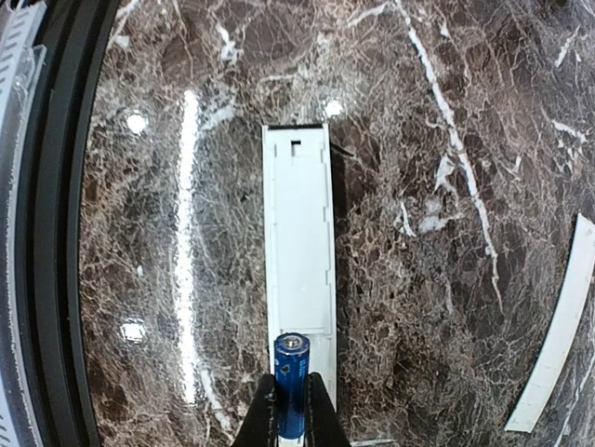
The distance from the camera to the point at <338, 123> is 15.7 cm.
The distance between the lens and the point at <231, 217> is 15.5 cm.
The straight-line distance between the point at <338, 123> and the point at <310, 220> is 5.8 cm.
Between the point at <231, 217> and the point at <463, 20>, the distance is 19.8 cm.
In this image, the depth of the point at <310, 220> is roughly 13.3 cm.
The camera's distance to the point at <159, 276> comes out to 15.3 cm.
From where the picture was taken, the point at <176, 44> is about 16.1 cm away.
